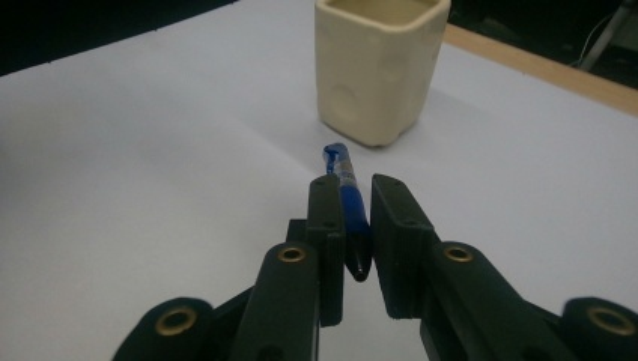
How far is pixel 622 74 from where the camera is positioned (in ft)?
5.181

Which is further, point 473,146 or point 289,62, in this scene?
point 289,62

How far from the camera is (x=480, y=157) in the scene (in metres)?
0.285

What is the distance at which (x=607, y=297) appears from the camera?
203 millimetres

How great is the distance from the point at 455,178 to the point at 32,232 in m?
0.321

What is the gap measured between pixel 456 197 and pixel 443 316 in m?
0.205

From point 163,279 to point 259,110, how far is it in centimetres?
18.2

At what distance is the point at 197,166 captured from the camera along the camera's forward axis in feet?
0.909

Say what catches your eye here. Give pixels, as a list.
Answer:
- pen (345, 181)

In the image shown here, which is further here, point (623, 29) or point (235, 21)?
point (623, 29)

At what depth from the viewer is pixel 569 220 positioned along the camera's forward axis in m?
0.241

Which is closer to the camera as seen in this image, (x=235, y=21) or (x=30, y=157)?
(x=30, y=157)

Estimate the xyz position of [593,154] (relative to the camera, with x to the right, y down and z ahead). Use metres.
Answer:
(0.243, -0.023, 0.287)

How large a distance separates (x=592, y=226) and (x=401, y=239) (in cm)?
24.4

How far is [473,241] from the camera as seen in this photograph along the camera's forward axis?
22.9 centimetres

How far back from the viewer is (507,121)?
1.039 feet

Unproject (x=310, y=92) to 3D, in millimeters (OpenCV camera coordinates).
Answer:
(-9, -93, 348)

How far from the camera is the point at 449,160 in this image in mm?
282
